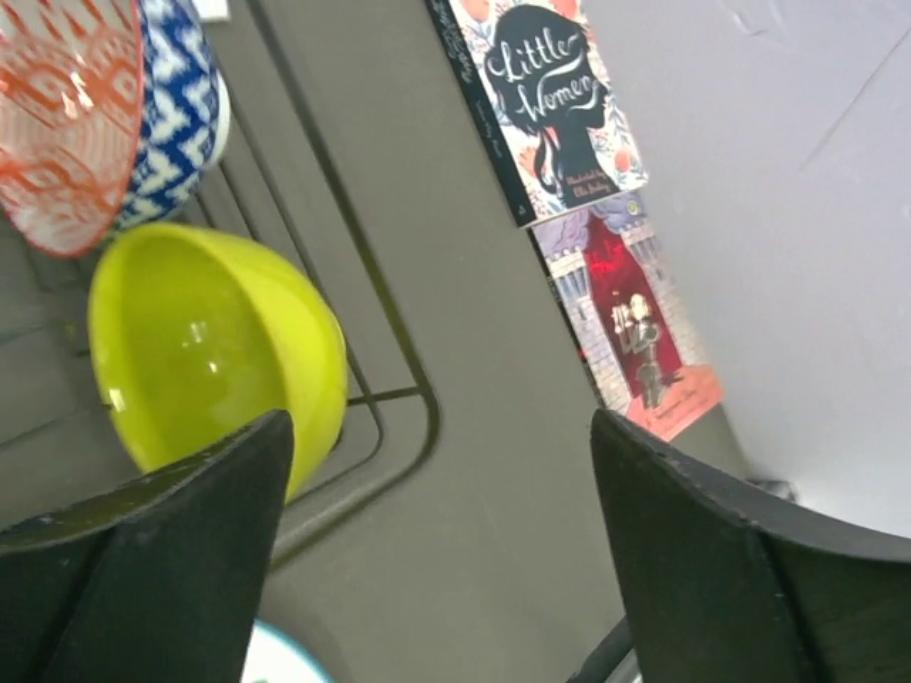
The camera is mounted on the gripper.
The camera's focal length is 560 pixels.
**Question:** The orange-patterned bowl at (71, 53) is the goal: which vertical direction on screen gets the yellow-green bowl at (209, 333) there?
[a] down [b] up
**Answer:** [b] up

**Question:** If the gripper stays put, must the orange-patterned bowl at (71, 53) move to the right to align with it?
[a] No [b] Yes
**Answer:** [b] Yes

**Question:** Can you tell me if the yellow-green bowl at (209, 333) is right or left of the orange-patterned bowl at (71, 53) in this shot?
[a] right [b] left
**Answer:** [a] right

